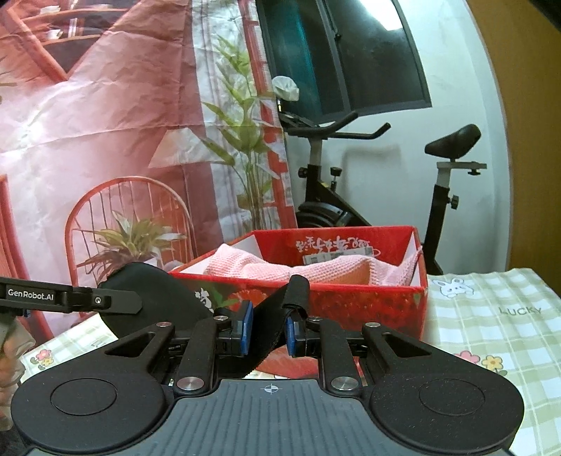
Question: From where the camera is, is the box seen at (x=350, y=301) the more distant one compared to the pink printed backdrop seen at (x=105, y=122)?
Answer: no

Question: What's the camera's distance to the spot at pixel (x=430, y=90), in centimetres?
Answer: about 91.0 centimetres

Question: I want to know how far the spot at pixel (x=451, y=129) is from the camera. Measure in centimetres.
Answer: about 90.9 centimetres

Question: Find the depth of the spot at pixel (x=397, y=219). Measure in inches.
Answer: about 48.4 inches

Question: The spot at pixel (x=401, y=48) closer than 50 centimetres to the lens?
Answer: no

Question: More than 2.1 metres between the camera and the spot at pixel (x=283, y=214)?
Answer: no

